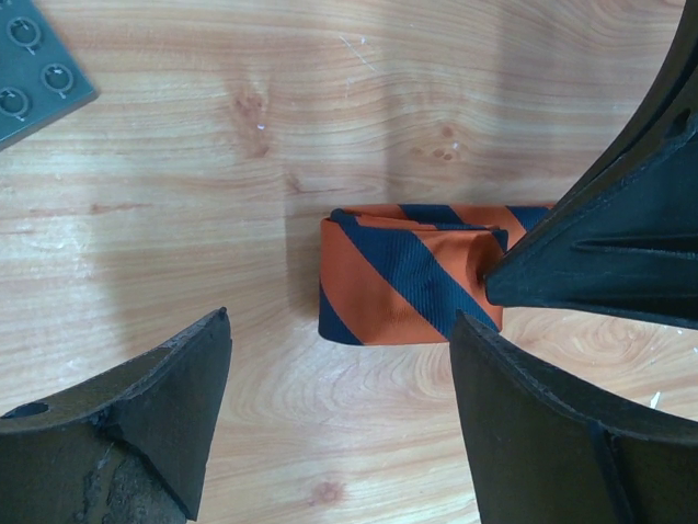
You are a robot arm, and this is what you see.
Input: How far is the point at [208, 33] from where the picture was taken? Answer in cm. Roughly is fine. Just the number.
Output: 18
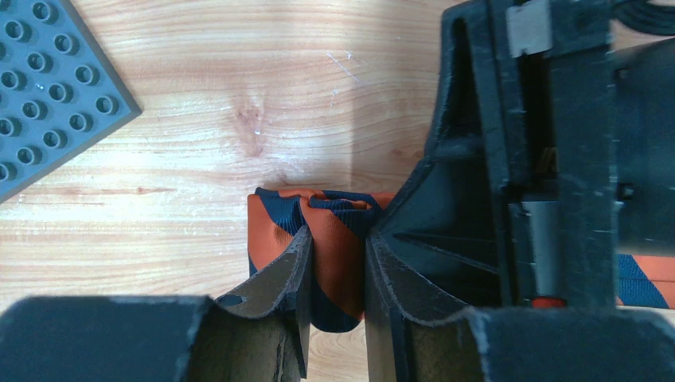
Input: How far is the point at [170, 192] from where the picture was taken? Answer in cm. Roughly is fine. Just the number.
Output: 18
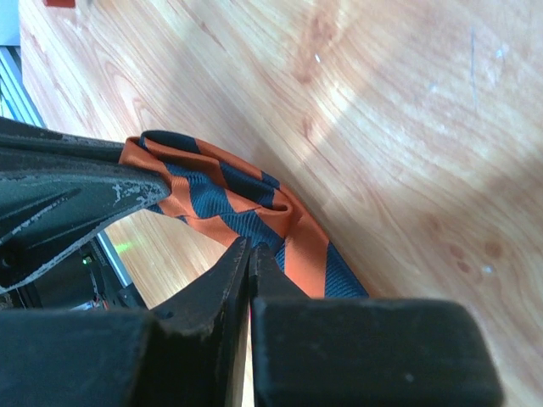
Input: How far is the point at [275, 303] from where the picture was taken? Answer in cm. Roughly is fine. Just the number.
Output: 3
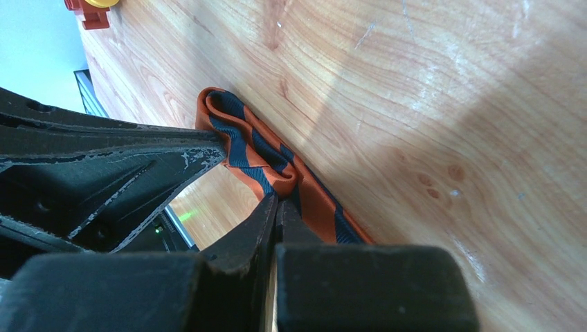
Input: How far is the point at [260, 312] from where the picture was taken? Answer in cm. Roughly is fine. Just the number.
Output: 7
